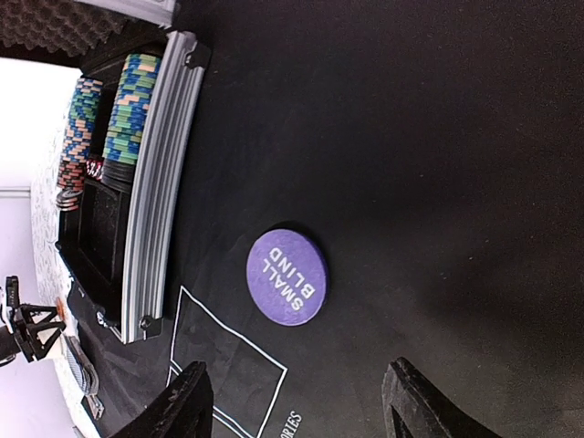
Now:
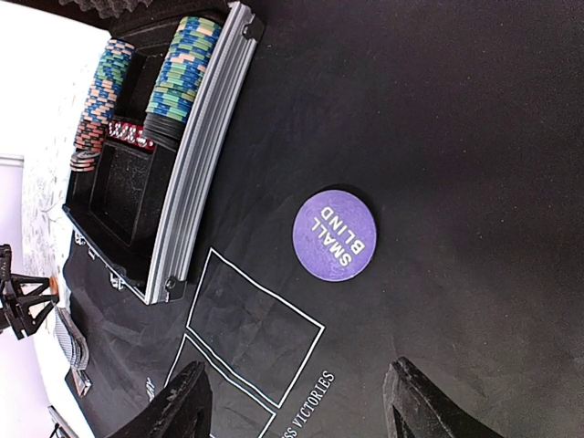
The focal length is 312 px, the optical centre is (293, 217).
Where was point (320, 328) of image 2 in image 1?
[283, 369]
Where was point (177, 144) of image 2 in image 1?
[131, 188]
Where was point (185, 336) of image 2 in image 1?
[171, 368]
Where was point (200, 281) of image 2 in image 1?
[176, 317]
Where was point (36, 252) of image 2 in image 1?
[48, 281]
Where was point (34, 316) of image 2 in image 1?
[43, 341]
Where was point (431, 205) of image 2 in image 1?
[384, 243]
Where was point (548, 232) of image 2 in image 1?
[530, 269]
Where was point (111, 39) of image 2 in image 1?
[81, 77]
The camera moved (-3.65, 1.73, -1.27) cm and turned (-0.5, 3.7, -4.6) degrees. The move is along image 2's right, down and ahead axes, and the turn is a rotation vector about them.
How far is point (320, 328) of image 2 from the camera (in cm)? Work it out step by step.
Match in image 1: (283, 369)
Lens distortion: too large to triangulate
Depth ≈ 16.3 cm
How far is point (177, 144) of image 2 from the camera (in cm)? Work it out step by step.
Match in image 1: (131, 188)
Lens distortion: too large to triangulate
Depth ≈ 18.1 cm
